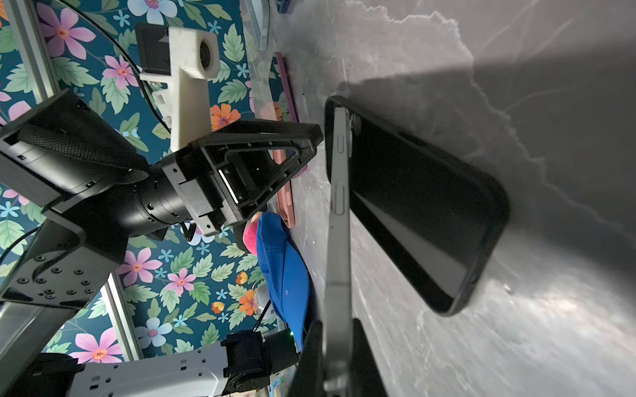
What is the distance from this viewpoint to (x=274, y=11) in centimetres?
32.9

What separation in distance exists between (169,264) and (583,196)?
2.711 feet

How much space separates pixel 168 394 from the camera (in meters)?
0.403

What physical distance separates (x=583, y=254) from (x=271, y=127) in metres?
0.198

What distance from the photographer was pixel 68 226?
20.8 centimetres

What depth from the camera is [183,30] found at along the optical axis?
17.4 centimetres

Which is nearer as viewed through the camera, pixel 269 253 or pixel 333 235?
pixel 333 235

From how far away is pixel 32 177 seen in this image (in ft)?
0.601

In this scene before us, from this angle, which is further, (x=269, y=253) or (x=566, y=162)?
(x=269, y=253)

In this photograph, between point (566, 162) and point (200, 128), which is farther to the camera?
point (200, 128)

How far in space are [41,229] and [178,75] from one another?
0.525 feet

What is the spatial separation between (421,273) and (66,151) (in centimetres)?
24.2

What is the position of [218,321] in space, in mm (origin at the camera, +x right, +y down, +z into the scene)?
(-302, 353, 820)

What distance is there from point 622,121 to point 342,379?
9.6cm

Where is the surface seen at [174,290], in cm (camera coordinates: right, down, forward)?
(-39.5, 23.9, 74.9)

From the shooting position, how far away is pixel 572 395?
85 mm

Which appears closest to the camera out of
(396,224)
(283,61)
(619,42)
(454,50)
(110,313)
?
(619,42)

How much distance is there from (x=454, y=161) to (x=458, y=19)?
0.054 metres

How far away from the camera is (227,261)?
783 mm

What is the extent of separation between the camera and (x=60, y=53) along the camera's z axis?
0.535 m

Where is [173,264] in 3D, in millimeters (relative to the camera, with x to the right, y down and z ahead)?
(-389, 167, 729)

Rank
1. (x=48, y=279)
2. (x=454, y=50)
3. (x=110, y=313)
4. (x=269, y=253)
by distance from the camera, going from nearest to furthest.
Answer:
(x=454, y=50), (x=48, y=279), (x=269, y=253), (x=110, y=313)

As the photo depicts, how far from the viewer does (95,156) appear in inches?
7.75
